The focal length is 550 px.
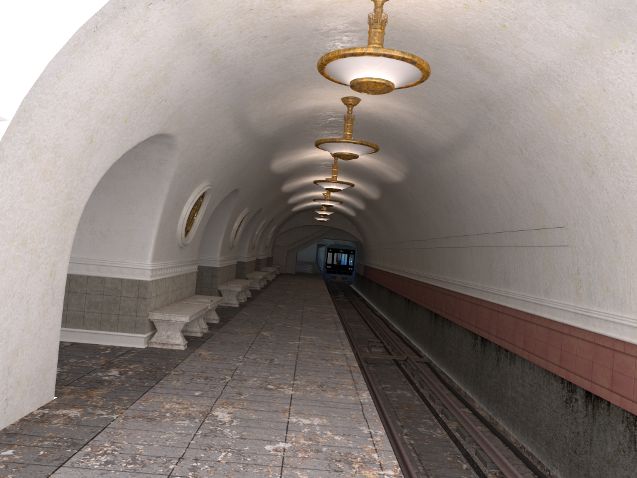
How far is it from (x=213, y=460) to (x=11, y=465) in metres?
1.35

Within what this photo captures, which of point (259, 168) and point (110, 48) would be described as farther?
point (259, 168)

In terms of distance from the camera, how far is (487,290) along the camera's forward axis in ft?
32.8

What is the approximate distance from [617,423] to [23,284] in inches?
234

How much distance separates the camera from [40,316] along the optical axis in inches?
190

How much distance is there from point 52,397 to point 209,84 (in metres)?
3.61

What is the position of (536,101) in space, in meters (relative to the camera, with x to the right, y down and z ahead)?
(2.31, -1.46, 5.83)

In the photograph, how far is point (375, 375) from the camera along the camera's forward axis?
1271 centimetres

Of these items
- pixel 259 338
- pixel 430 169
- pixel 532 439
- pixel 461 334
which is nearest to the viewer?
pixel 532 439

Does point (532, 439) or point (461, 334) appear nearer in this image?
point (532, 439)

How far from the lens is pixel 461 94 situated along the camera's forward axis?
6.92 metres

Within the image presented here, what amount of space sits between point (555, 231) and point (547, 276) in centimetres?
76

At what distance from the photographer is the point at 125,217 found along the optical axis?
26.2ft

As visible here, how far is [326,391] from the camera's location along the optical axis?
6.40m

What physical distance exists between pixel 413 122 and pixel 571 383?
455 cm

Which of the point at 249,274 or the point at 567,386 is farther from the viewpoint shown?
the point at 249,274

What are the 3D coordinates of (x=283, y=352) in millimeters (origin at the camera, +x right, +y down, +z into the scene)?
(-544, 1757, 8538)

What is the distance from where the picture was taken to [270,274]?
2613 centimetres

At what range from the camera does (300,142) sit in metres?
11.7

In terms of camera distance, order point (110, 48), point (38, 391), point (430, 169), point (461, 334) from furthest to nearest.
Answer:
point (461, 334), point (430, 169), point (38, 391), point (110, 48)

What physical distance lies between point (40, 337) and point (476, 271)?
809 centimetres

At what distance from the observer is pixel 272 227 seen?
1054 inches

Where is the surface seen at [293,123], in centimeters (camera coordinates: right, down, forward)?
(-45, -205, 980)
